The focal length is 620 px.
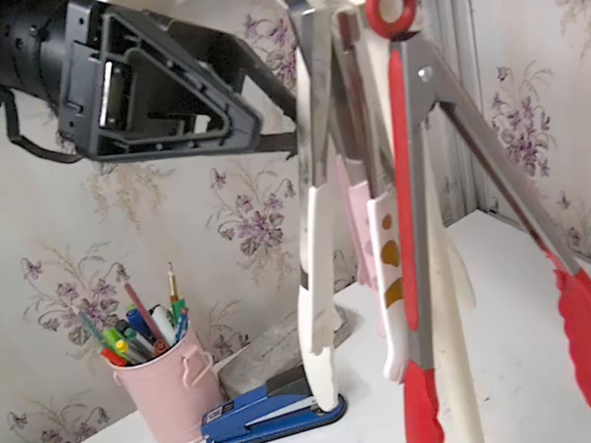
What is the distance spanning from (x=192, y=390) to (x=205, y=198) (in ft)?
0.772

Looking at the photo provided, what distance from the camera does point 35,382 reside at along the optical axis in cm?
75.7

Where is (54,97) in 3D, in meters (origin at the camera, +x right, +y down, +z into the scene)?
(-0.120, -0.056, 0.342)

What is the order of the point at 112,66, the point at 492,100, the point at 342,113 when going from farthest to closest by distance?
the point at 492,100, the point at 112,66, the point at 342,113

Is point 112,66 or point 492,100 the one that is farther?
point 492,100

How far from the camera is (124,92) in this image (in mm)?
316

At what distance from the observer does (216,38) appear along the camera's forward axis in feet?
1.052

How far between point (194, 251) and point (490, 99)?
43.5cm

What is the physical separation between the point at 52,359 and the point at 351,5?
62.2 centimetres

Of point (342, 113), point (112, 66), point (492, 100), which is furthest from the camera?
point (492, 100)

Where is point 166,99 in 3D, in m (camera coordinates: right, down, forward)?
(-0.060, -0.052, 0.318)

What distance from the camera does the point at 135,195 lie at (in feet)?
2.471

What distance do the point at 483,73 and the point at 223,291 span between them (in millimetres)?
437

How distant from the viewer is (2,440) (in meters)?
0.759

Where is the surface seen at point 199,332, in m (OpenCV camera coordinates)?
(-0.125, 0.142, 0.831)

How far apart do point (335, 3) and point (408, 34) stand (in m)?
0.036

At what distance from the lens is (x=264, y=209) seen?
0.825 m

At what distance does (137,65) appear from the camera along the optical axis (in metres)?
0.311

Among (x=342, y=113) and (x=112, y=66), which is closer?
(x=342, y=113)

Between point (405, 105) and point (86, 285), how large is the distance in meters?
0.579

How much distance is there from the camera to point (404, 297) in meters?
0.290

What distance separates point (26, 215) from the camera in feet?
2.332
